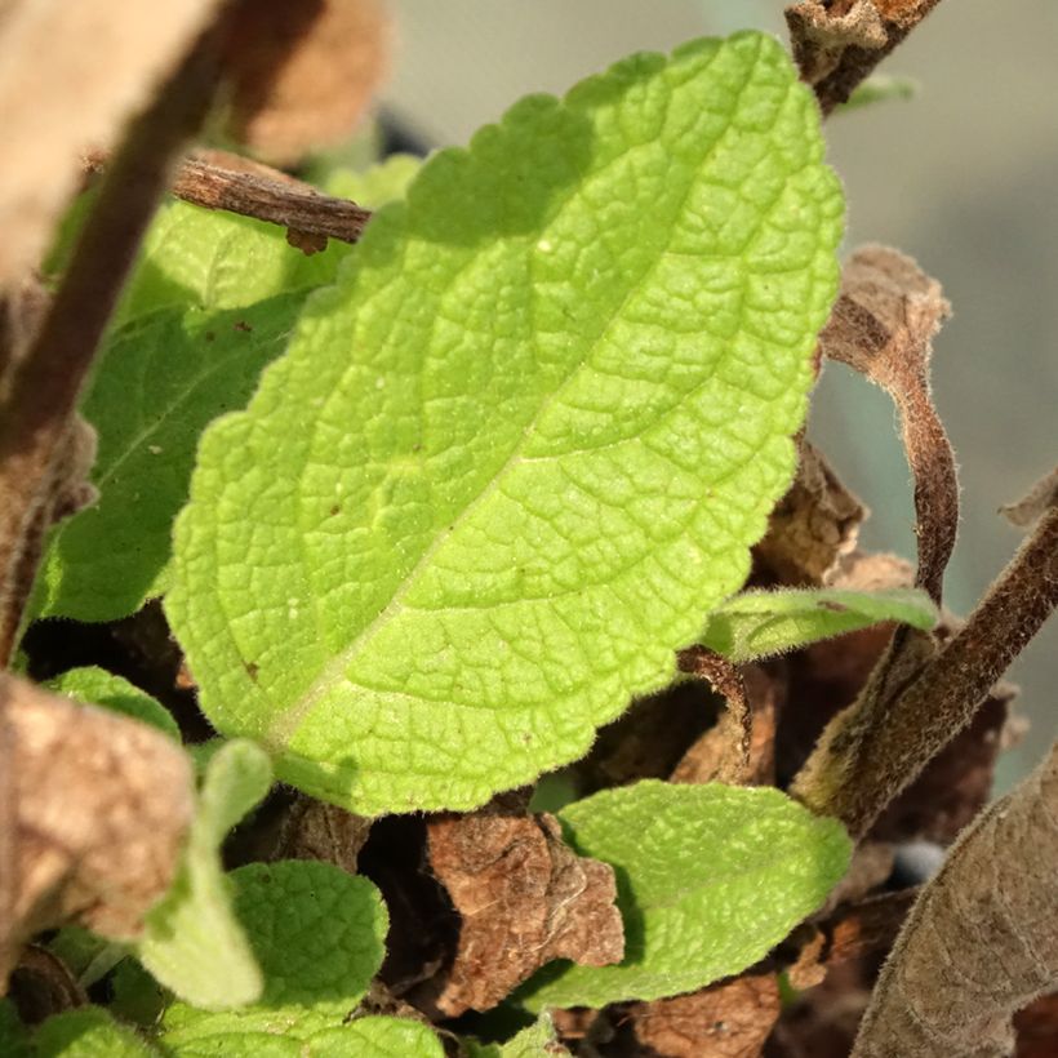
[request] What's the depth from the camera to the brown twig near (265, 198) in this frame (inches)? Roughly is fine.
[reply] Depth: 5 in.
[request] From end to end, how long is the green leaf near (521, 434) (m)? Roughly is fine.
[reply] My estimate is 0.04 m.
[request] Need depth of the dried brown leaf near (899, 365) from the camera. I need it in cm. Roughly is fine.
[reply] Maybe 13 cm.
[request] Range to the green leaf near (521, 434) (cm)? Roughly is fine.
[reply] It's 11 cm away.
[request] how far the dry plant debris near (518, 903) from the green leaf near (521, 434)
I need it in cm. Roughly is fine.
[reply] It comes to 3 cm.
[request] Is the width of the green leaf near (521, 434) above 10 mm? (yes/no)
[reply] Yes.
